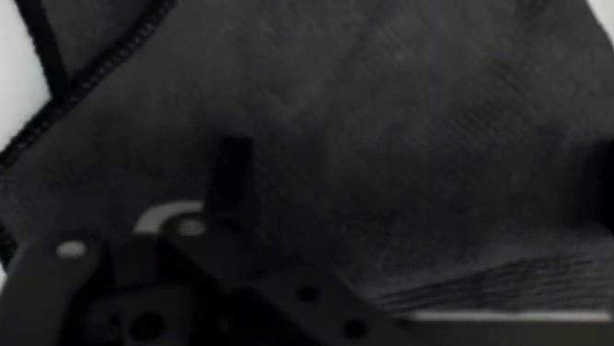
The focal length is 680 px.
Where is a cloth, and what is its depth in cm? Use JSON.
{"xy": [342, 16], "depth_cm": 15.9}
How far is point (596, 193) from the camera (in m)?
0.16
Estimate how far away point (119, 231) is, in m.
0.17
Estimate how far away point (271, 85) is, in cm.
16.2
